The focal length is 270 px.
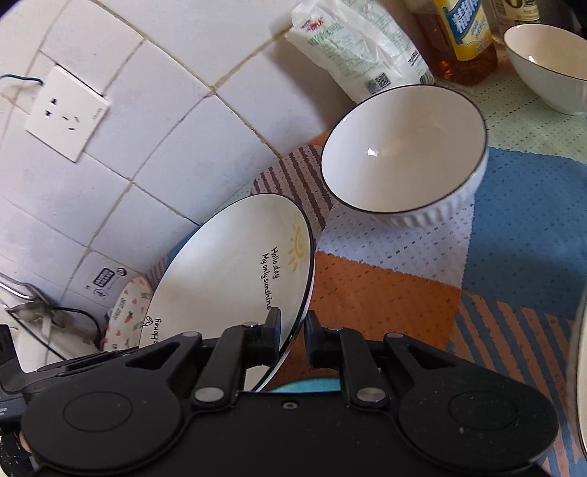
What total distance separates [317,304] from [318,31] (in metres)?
0.236

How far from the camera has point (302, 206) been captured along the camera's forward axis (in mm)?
266

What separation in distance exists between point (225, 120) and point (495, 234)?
0.908 ft

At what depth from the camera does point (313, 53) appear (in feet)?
0.654

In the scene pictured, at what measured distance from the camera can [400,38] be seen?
0.181 metres

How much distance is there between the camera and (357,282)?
19.7 cm

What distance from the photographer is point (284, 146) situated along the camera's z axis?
308 mm

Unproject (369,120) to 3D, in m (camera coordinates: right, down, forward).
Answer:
(0.063, -0.105, 0.191)

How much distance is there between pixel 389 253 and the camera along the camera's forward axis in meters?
0.191

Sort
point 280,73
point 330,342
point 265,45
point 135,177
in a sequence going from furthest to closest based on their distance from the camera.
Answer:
1. point 135,177
2. point 280,73
3. point 265,45
4. point 330,342

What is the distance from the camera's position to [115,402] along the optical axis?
4.7 cm

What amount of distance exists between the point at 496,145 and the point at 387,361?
204 millimetres

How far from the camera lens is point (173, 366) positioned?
67 millimetres

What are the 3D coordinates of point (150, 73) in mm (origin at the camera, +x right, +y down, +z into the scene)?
(-138, -180, 201)

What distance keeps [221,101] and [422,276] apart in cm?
25.2

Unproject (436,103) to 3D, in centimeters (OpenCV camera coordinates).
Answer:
(10.6, -10.9, 15.4)

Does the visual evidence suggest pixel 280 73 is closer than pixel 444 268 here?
No

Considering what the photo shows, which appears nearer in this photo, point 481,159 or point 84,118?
point 481,159

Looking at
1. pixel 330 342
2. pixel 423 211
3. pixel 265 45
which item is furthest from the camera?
pixel 265 45

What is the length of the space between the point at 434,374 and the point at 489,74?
0.312 m

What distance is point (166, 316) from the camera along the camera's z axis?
0.234m

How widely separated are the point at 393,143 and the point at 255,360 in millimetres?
182
